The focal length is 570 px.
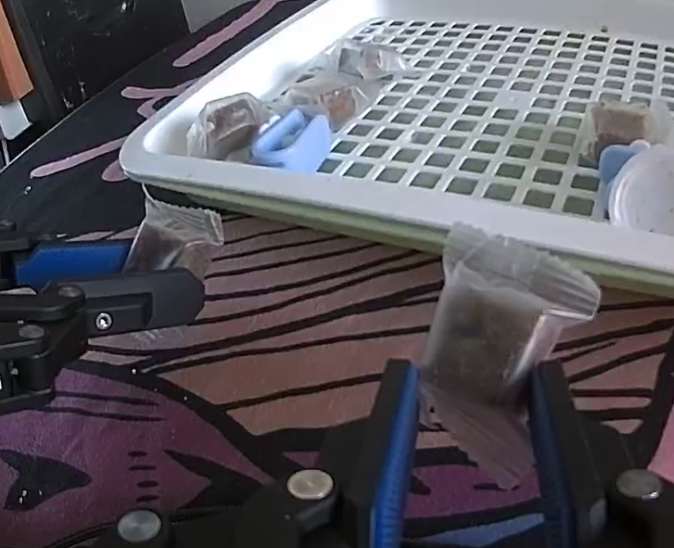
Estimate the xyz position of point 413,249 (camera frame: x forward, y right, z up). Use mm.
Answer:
(217, 29, 9)

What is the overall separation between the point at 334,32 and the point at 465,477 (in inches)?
12.19

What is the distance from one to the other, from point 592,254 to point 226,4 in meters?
0.57

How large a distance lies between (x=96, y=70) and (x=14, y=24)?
10.6cm

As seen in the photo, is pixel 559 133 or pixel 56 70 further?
pixel 56 70

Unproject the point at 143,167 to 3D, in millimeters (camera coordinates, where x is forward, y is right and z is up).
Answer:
(237, -87, 44)

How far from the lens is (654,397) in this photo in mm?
148

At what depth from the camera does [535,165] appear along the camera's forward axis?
0.22m

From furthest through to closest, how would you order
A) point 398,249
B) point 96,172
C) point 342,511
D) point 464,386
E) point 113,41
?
point 113,41 > point 96,172 > point 398,249 > point 464,386 > point 342,511

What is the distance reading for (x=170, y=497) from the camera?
16.2cm

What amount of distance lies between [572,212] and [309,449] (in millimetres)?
125

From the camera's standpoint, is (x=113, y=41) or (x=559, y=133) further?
(x=113, y=41)

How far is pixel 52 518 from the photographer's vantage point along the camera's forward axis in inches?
6.37

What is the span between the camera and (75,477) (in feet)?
0.57

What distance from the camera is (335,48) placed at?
1.166 feet

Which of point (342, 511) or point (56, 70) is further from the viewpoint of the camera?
point (56, 70)

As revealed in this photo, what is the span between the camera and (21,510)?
0.543 feet

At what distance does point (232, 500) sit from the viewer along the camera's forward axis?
0.518 feet

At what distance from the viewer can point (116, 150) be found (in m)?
0.34

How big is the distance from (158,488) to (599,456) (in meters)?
0.13

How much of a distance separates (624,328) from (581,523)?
0.12m

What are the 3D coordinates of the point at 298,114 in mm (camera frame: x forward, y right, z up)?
(247, -19, 70)

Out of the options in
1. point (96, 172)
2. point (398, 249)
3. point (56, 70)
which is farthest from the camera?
point (56, 70)
